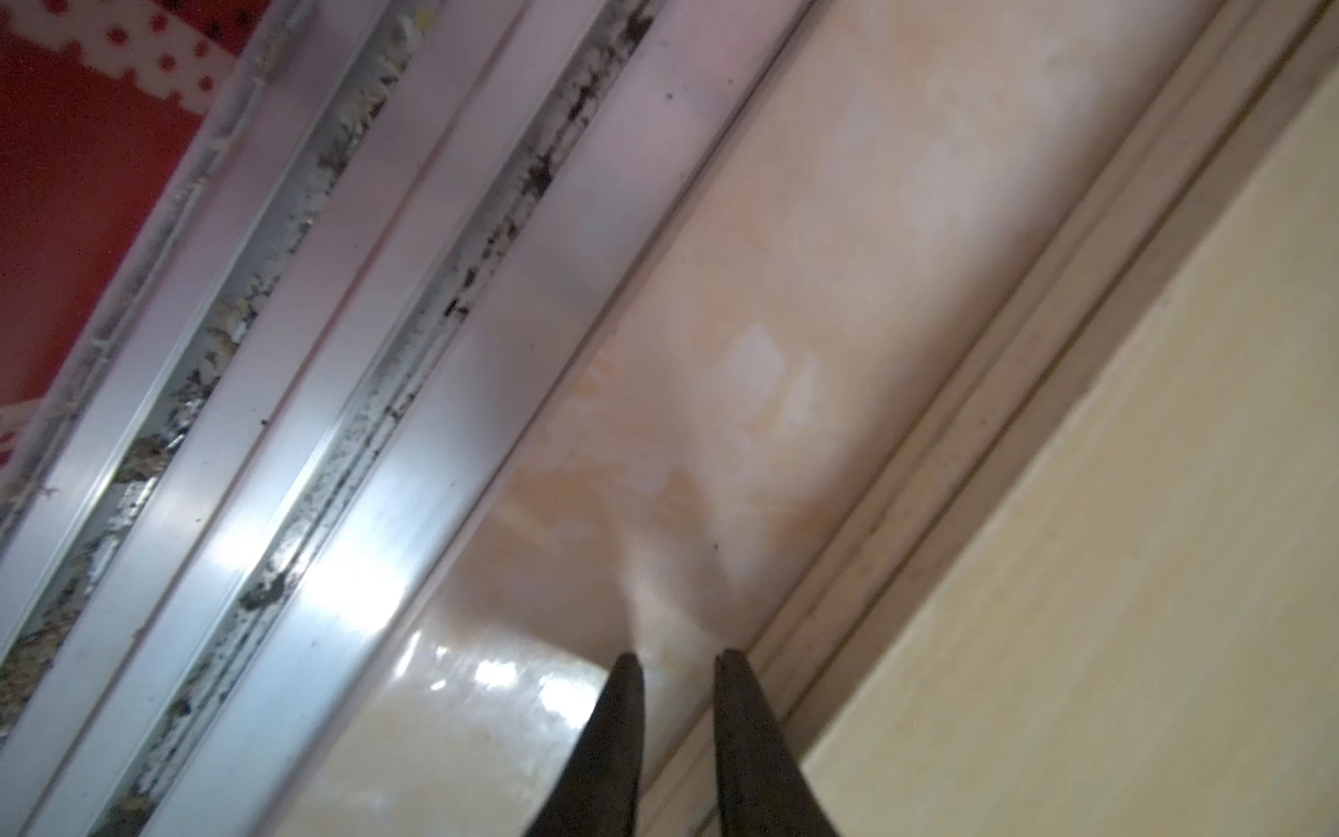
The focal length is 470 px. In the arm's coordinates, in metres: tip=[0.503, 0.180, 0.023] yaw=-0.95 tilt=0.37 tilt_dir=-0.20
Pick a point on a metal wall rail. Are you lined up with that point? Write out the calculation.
Metal wall rail: pixel (708, 47)
Where the gripper would land: (669, 659)
Offset right in the picture ≈ 0.011 m
Offset up in the picture ≈ 0.113 m
Picture right, in the arm's axes = (cos(yaw), sin(yaw)) = (cos(-0.95), sin(-0.95)) = (0.582, -0.813)
Picture up, in the arm's axes = (-sin(yaw), cos(yaw)) = (0.813, 0.582)
Move = offset right × picture right + offset up × picture up = 0.011 × (0.582, -0.813) + 0.113 × (0.813, 0.582) = (0.098, 0.057) m
Target = tip + move = (0.503, 0.180) + (0.098, 0.057) = (0.601, 0.237) m
Length of the move = √(0.098² + 0.057²) = 0.113 m
Lined up (within 0.02 m)? 0.113 ≥ 0.02, so no
